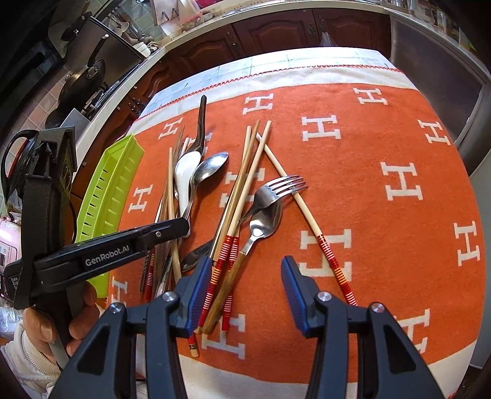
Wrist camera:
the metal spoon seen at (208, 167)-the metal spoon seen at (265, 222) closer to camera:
The metal spoon seen at (265, 222).
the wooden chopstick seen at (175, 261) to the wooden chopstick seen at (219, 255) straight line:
4.7cm.
